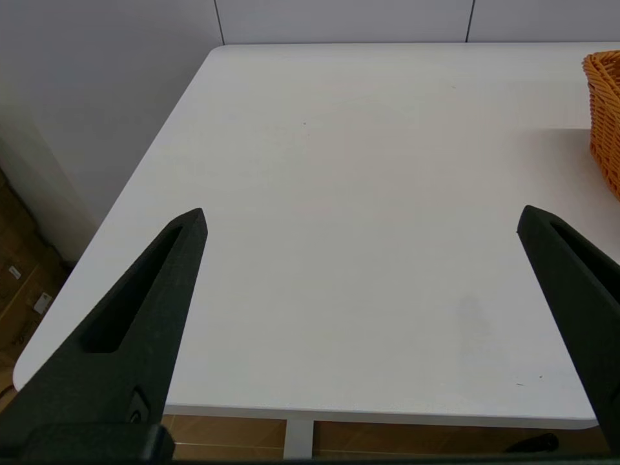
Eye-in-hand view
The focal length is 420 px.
The distance between the lens and the spot at (456, 185) is 40.6 cm.
In camera coordinates, the spot at (597, 145) has a depth of 40.5 cm.
The estimated distance from the spot at (505, 301) to the spot at (388, 340) is 9.9 cm.
The distance from the camera to the spot at (388, 340) comes out to 29.5 cm.
Along the camera's viewing axis, the spot at (505, 301) is 31.1 cm out.
